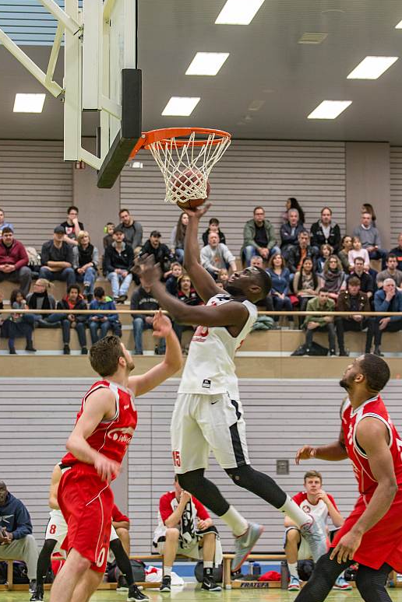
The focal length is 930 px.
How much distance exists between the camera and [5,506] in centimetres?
1263

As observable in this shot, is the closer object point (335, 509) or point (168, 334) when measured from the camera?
point (168, 334)

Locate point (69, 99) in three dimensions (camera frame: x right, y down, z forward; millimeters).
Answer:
(-953, -1468, 6737)

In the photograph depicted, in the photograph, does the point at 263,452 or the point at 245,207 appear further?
the point at 245,207

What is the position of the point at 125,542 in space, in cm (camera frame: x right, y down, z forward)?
(-102, 325, 1250)

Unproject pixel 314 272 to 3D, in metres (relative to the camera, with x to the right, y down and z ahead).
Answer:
(2.04, -0.51, 16.67)

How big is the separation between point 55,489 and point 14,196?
10.9 m

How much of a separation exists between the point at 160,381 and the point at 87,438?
87cm

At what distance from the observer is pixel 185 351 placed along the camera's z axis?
44.1 feet

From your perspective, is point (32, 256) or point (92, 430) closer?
point (92, 430)

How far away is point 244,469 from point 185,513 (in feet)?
21.2

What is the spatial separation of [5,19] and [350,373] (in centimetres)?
1031

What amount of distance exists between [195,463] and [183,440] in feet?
0.62

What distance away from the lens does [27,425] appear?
1515cm

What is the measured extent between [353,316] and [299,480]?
2.95 meters

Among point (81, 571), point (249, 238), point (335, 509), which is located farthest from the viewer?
point (249, 238)

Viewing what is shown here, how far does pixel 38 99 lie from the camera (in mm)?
17515

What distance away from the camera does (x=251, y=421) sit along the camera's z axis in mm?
15616

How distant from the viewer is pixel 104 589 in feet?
40.6

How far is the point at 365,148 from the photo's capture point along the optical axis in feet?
68.0

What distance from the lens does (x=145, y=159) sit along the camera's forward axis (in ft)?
67.2

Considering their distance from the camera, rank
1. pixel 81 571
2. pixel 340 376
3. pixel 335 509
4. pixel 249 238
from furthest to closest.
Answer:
pixel 249 238 → pixel 340 376 → pixel 335 509 → pixel 81 571

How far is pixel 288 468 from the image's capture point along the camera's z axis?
15.4 meters
